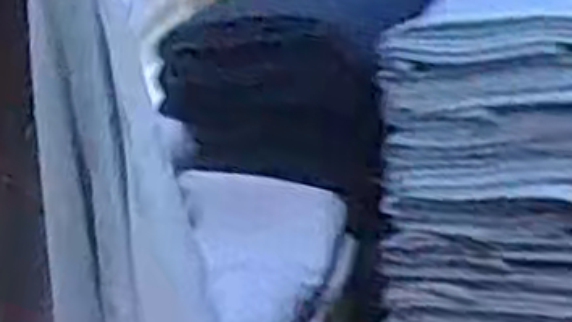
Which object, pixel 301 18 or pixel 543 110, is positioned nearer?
pixel 543 110

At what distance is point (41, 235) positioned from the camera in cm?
39.4

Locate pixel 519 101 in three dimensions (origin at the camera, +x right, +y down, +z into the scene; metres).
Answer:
(0.242, -0.062, 1.290)

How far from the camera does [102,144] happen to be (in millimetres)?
389

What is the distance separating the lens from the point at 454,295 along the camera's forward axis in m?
1.356

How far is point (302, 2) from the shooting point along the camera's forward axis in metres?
1.615

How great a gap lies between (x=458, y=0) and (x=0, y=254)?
107.1 cm

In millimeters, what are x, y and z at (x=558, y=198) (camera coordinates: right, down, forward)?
(284, 39, 1299)

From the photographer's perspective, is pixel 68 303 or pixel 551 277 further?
pixel 551 277

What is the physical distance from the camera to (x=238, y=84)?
5.230ft

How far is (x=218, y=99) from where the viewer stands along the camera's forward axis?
5.179ft

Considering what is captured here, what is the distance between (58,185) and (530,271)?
0.995 meters

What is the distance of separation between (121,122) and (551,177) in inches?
38.32

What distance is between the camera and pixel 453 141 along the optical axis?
4.317ft

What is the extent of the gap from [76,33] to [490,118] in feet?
3.121

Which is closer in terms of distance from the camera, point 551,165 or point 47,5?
point 47,5

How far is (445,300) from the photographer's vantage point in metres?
1.361

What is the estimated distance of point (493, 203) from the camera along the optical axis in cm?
131.8

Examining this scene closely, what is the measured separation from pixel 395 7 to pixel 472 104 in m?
0.371

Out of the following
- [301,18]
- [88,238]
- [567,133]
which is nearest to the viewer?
[88,238]

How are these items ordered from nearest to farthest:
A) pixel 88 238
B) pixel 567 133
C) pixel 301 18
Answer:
pixel 88 238 < pixel 567 133 < pixel 301 18

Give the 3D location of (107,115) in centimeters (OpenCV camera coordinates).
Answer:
(-5.6, -1.4, 38.8)

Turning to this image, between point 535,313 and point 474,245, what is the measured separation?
0.097 metres
